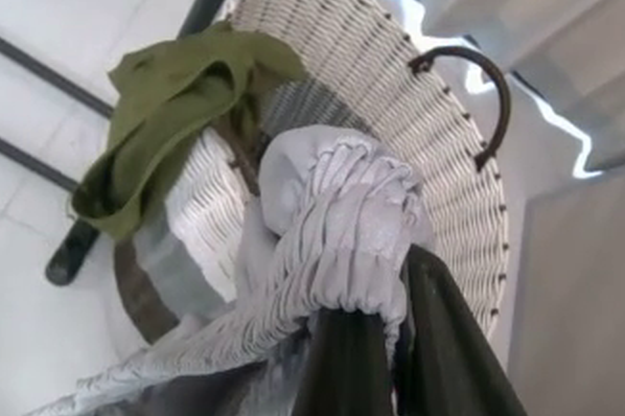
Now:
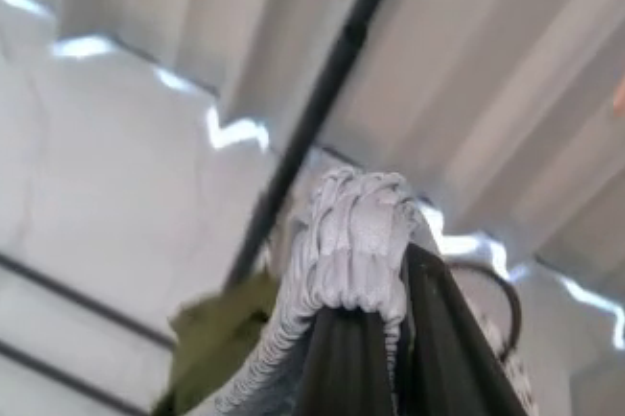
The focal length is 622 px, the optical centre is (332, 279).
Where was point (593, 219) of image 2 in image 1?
[584, 34]
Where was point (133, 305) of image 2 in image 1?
[66, 62]
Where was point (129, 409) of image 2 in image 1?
[59, 178]
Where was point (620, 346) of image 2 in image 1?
[579, 174]
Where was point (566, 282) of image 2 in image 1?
[539, 102]
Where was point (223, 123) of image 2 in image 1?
out of view
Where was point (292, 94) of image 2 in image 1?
out of view
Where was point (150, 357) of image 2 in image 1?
[86, 123]
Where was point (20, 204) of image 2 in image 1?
out of view
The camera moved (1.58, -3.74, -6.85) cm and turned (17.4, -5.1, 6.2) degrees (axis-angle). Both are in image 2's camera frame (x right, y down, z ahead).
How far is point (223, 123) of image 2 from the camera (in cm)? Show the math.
Match in image 1: out of view, so can't triangulate
Estimated depth ≈ 144.2 cm
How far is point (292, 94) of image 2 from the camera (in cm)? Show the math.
Match in image 1: out of view, so can't triangulate
Estimated depth ≈ 137.7 cm
